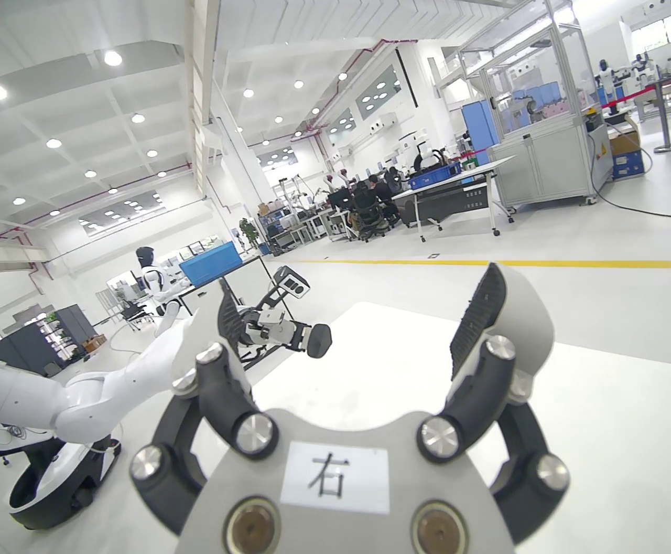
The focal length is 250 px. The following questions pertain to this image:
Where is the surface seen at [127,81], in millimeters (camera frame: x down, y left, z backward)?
(-2804, 3321, -3472)

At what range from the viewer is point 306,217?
731.5 cm

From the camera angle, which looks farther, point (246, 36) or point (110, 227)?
point (110, 227)

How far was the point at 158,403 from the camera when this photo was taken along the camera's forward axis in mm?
2649

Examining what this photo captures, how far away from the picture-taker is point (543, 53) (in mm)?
2343

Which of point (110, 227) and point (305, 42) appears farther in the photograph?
point (110, 227)

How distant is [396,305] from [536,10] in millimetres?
3888

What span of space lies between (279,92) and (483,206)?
5.287m

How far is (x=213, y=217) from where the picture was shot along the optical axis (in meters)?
7.029

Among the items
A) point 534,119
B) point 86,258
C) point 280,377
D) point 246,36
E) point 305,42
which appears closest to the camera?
point 280,377

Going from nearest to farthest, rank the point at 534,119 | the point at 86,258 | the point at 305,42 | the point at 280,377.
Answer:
the point at 280,377, the point at 534,119, the point at 305,42, the point at 86,258

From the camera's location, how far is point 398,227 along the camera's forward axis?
5.445m

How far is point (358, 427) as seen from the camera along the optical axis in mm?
473

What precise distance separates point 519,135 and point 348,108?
217.91 inches

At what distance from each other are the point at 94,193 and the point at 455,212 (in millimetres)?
8376

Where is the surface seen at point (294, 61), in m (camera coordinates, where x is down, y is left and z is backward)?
(-4.026, 0.927, -4.788)

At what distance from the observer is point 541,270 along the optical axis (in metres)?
1.857

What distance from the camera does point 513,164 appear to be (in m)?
2.843

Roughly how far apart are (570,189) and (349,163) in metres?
5.764

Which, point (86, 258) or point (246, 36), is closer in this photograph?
point (246, 36)

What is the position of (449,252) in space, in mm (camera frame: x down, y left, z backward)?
(-138, -1284, -2952)

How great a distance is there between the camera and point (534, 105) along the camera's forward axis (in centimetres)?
257.9

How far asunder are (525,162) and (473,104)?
14.959ft
